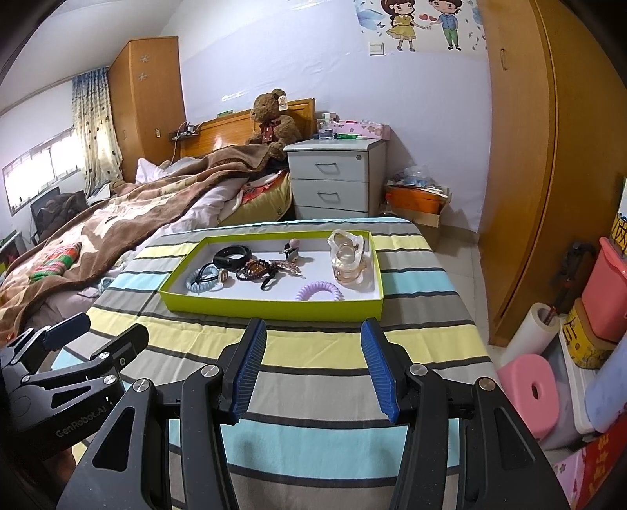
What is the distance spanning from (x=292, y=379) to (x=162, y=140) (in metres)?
2.382

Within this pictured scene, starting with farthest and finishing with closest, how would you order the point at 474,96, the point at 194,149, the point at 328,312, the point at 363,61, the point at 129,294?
the point at 194,149, the point at 363,61, the point at 474,96, the point at 129,294, the point at 328,312

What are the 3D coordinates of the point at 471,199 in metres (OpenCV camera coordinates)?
(0.932, -0.375, 1.149)

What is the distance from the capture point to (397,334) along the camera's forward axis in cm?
22.8

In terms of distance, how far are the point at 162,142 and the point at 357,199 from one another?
1.913 metres

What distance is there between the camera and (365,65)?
1.021 m

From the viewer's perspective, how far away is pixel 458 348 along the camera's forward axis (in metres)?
0.199

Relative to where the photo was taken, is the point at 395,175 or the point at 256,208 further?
the point at 395,175

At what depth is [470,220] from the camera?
121.4 centimetres

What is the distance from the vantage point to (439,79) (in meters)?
0.882

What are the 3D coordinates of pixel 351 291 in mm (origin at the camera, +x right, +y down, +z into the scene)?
(48, 34, 289)

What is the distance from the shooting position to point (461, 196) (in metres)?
1.173

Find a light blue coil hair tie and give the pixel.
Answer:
(200,285)

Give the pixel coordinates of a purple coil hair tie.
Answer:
[319,291]

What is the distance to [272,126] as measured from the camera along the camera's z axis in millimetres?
1148

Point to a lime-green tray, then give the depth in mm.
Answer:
[270,308], 248 mm

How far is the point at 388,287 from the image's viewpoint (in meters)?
0.289

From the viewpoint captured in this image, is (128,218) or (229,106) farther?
(229,106)

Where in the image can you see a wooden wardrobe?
(549, 157)

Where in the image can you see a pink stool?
[529,392]

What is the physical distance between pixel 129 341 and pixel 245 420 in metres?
0.114

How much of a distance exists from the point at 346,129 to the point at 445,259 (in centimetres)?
87.0

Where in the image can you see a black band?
(232, 255)
